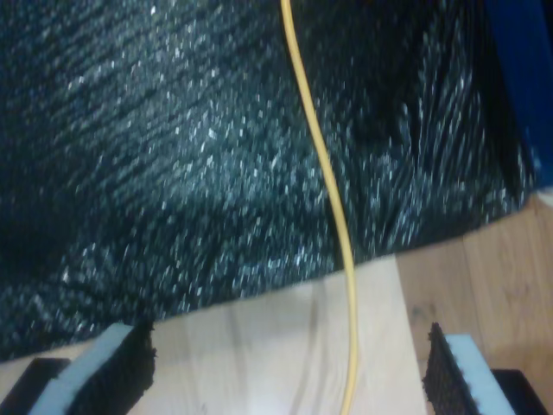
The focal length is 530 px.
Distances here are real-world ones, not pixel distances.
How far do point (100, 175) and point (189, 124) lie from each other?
0.066 meters

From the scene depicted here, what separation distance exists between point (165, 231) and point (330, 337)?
135mm

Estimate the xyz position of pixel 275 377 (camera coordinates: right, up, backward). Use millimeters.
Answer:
(-5, -117, -361)

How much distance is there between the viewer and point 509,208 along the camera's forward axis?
0.375 meters

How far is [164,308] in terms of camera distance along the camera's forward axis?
344 mm

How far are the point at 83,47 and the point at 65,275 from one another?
14.5cm

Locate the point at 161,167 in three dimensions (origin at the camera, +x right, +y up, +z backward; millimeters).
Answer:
(-80, 25, -345)

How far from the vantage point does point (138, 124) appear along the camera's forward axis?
1.126ft

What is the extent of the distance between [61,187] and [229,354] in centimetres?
15.5

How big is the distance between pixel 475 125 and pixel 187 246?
218mm

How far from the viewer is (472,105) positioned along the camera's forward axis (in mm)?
375

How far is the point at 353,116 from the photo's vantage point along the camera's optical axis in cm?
36.2

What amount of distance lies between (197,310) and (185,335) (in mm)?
19

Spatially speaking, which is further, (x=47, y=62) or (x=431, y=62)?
(x=431, y=62)

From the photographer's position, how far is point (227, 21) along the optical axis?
352mm

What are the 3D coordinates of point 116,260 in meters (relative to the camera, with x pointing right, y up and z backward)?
(-0.107, -0.035, -0.340)

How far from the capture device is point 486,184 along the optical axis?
14.71 inches

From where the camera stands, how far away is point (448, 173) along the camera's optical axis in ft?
1.214

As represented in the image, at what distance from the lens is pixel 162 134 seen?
1.133ft

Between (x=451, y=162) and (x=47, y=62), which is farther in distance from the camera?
(x=451, y=162)
